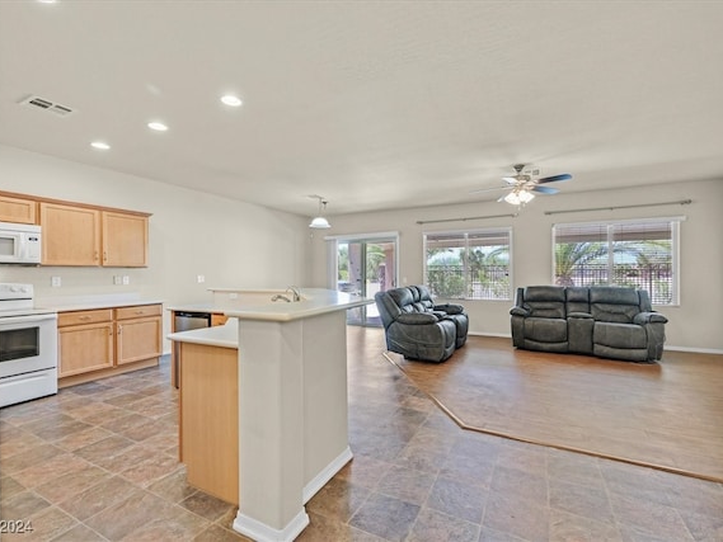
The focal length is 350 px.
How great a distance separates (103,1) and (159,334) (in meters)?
3.88

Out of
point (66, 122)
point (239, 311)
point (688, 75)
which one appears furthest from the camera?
point (66, 122)

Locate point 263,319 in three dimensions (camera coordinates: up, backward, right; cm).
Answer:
(-22, -163, -45)

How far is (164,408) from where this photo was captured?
328cm

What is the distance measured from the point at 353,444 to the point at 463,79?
9.03 ft

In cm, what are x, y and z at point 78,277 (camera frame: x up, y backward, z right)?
(-8, -439, -347)

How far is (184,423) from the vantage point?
2092mm

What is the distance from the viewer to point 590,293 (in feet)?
17.9

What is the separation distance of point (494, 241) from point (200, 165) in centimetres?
520

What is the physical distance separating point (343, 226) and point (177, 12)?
6.43 meters

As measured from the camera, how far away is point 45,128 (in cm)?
339

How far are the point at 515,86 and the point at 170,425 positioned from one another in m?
3.77

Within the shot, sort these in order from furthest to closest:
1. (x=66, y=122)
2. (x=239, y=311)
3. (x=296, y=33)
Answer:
(x=66, y=122), (x=296, y=33), (x=239, y=311)

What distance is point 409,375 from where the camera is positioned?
429 centimetres

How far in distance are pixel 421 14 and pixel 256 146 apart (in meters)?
2.44

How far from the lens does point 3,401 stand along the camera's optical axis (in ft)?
10.7

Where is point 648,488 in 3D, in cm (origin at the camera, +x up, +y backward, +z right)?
(-126, -202, 167)

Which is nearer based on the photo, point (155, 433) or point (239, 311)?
point (239, 311)

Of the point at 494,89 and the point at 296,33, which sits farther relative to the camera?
the point at 494,89

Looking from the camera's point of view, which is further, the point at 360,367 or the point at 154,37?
the point at 360,367

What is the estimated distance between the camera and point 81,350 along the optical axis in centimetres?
393

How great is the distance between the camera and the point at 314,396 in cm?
201

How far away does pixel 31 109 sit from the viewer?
2983 millimetres
